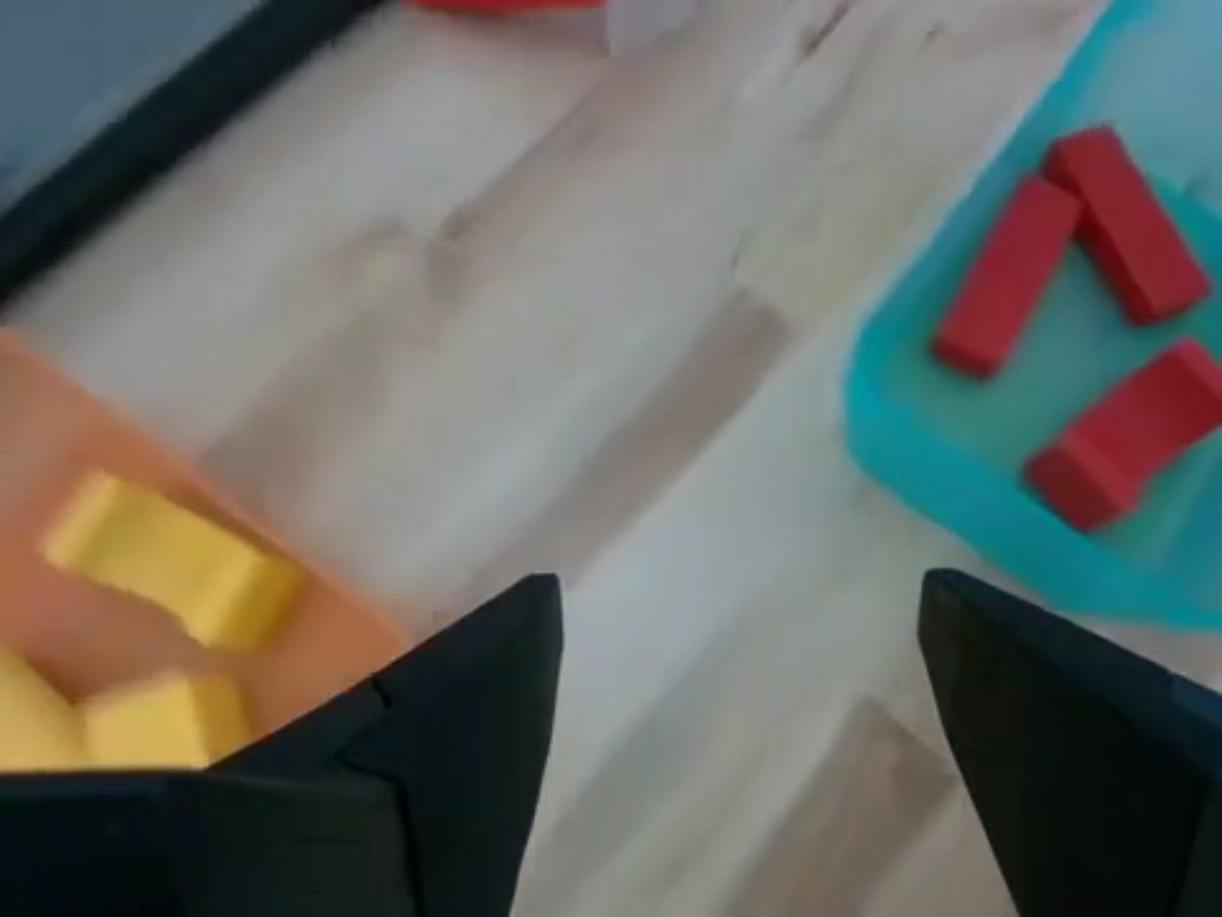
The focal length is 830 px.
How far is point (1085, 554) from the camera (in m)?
0.215
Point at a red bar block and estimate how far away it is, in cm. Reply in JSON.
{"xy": [1179, 396], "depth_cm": 26.5}
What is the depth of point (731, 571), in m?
0.275
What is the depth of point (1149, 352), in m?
0.295
